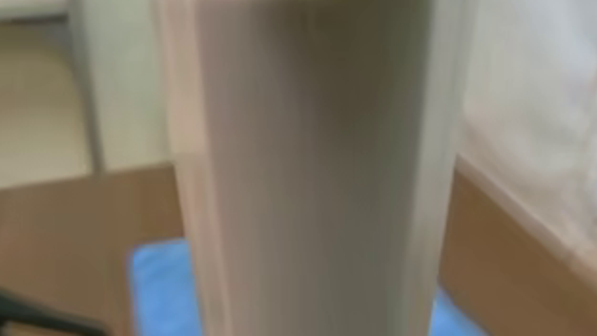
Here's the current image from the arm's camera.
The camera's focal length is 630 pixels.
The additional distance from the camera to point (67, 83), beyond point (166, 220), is 0.663 m.
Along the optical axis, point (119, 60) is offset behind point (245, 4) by 1.422 m.
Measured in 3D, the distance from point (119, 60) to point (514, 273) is 1.079 m.
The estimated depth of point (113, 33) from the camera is 1.436 m.
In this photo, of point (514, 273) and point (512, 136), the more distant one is point (512, 136).
